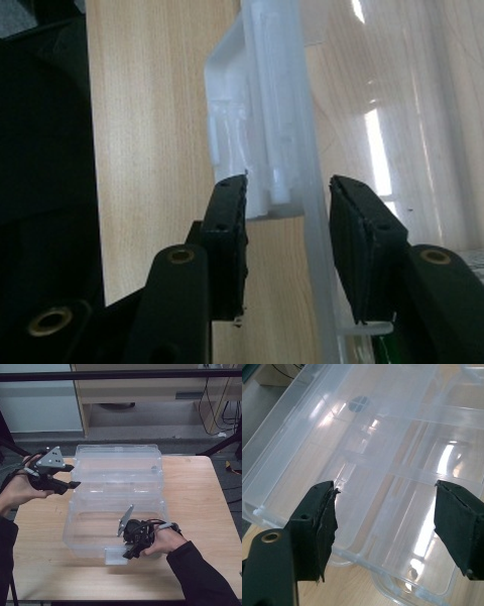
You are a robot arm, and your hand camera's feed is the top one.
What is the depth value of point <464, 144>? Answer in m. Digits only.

0.160

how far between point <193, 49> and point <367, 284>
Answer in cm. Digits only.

16.8

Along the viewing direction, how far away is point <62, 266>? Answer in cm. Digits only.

22.8

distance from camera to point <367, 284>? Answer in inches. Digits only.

2.8

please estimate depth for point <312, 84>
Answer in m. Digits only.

0.178

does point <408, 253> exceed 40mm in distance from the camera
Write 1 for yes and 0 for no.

1

